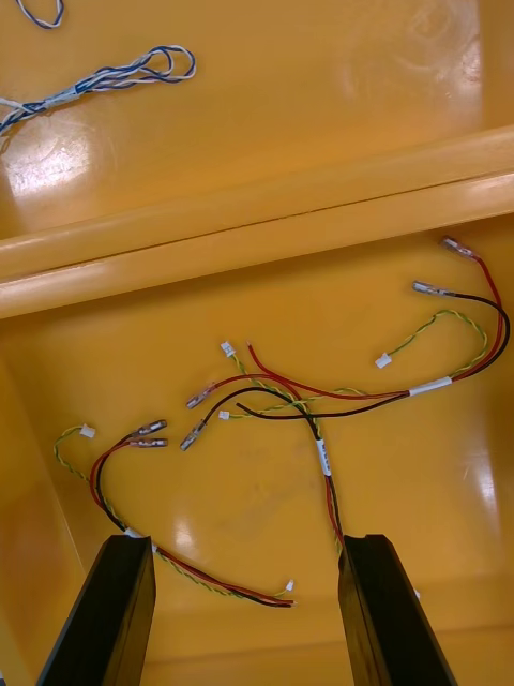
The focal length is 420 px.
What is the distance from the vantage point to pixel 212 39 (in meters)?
0.20

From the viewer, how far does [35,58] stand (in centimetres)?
20.6

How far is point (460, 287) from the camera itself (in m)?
0.23

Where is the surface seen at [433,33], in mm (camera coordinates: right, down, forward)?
(87, -145, 197)

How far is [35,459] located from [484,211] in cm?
27.6

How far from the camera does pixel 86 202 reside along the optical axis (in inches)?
8.82

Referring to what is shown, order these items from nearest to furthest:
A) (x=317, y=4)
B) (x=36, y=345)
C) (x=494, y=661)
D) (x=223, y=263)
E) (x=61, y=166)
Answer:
(x=223, y=263) < (x=317, y=4) < (x=61, y=166) < (x=36, y=345) < (x=494, y=661)

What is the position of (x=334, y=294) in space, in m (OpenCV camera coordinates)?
(0.047, -0.026, 0.231)

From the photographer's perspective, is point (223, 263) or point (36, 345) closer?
point (223, 263)

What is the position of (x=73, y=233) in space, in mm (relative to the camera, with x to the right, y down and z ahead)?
(-69, -44, 167)

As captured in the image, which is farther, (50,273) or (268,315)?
(268,315)

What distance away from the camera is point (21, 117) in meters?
0.21

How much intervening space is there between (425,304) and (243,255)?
118 mm

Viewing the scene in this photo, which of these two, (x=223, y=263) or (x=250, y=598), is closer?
(x=223, y=263)

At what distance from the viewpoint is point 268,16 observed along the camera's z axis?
197 mm

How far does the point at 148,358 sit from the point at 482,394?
7.61 inches

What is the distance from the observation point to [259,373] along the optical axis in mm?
244

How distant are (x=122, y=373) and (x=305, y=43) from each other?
0.20 m

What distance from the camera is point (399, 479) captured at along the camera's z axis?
25.8 centimetres

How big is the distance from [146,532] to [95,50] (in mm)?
277

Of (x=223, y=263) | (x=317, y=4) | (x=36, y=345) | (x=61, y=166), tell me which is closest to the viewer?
(x=223, y=263)

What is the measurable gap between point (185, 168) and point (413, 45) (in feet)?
0.41

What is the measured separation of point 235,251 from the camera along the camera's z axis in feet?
0.54
